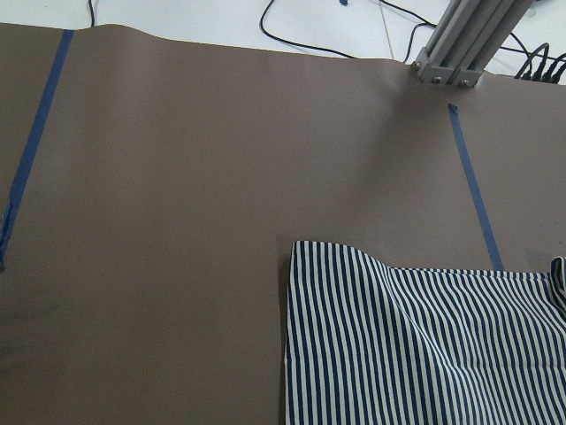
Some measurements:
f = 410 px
Input: Identify the one closer to the camera: the point at (401, 50) or the point at (241, 245).
Output: the point at (241, 245)
Input: If you measured from the camera, how much farther would the point at (373, 14) be than the point at (352, 330)?
Output: 0.381 meters
Input: What is the depth value of the point at (217, 286)?
Output: 0.310 meters
Input: Verify: the point at (465, 122) has smaller depth from the camera than the point at (190, 134). True or false?
Output: false
Input: What's the straight distance from the point at (241, 245) over to the point at (217, 286)?
Output: 0.039 meters
Input: Length of the straight line joining the point at (401, 50) and the point at (465, 122)?
Output: 0.273 meters
